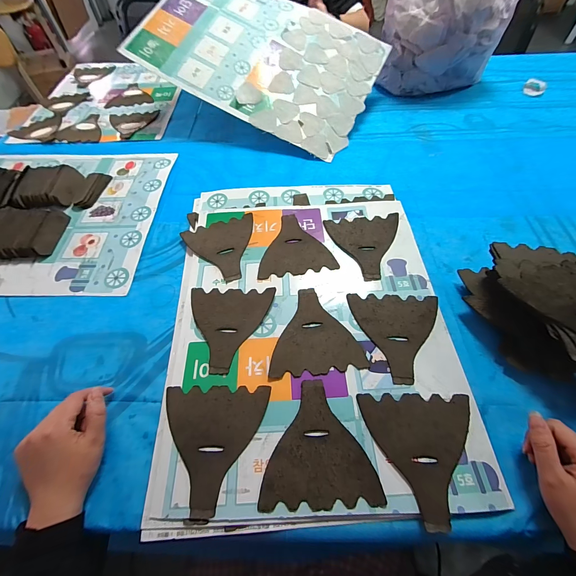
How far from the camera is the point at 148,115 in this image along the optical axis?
753 mm

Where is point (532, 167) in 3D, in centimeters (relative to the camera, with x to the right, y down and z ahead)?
(51.2, -25.2, 59.3)

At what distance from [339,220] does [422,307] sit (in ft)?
0.69

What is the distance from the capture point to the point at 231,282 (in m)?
0.46

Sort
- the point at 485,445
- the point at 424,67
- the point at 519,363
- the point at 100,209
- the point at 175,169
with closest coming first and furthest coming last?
the point at 485,445, the point at 519,363, the point at 100,209, the point at 175,169, the point at 424,67

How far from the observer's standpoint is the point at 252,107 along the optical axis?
2.087 ft

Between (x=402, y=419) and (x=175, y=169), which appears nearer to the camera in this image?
(x=402, y=419)

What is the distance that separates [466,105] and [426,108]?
0.11 m

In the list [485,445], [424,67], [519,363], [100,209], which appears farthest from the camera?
[424,67]

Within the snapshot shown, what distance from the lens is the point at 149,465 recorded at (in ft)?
1.09

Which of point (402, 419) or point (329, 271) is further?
point (329, 271)

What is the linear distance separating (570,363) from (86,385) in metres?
0.60

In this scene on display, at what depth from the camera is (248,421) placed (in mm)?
345

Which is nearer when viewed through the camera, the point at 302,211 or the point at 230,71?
the point at 302,211

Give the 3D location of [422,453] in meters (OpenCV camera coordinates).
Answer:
(0.155, 0.189, 0.326)

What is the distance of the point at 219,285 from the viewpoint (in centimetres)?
45.7

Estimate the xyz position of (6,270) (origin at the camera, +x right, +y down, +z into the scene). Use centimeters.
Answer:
(-48.4, -3.0, 48.7)

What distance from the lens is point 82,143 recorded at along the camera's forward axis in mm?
689

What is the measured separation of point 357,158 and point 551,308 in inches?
17.89

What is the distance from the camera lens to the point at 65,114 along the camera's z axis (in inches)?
29.85

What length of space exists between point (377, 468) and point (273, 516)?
0.12m

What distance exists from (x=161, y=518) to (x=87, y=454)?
0.343ft

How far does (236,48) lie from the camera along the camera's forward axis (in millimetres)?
656
